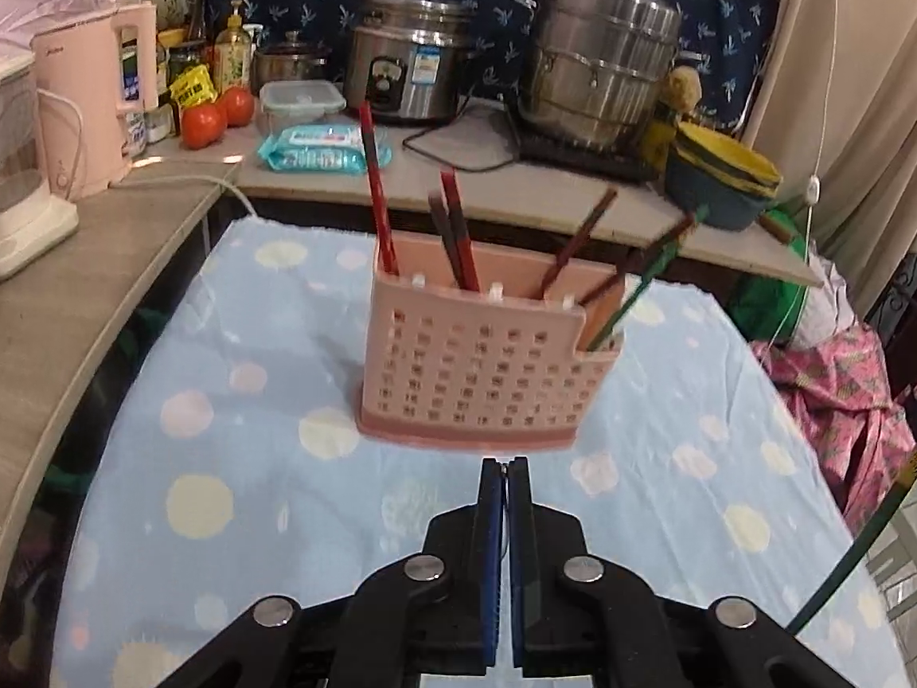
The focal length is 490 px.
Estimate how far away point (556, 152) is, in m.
0.851
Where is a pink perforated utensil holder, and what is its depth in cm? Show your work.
Pixel: (462, 368)
Edges: (368, 334), (615, 360)
Size in pixels = sqrt((615 - 368)^2 + (360 - 334)^2) = 248 px
Real size: about 17.8 cm
Depth = focal length * real size / size in pixels = 490 * 17.8 / 248 = 35.2 cm
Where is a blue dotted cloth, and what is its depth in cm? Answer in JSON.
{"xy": [236, 486], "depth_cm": 30.2}
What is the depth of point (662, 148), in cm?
100.2
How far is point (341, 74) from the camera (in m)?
0.936
